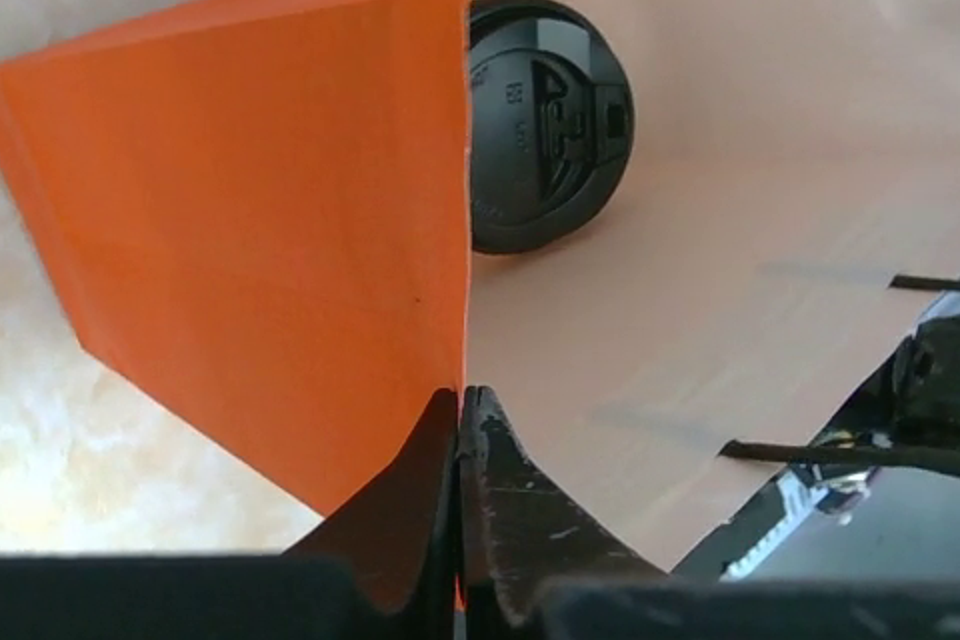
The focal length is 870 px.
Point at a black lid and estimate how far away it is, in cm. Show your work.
Position in the image: (551, 91)
Edges: (549, 0), (553, 240)
Apparent size = sqrt((553 - 549)^2 + (240 - 0)^2) = 240 px
Real size: about 8.2 cm
Distance = focal length * real size / apparent size = 870 * 8.2 / 240 = 29.7 cm
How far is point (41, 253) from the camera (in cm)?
33.7
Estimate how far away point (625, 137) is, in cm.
30.8
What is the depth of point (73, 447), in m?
0.352
